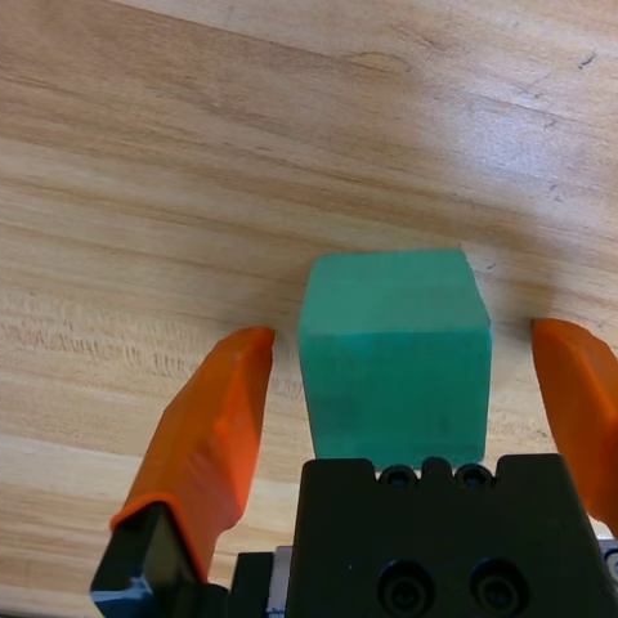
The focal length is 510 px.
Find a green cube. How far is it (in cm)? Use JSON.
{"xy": [393, 328], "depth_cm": 10.4}
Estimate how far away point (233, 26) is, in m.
0.111
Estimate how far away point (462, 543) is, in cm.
6.7
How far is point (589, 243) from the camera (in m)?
0.135
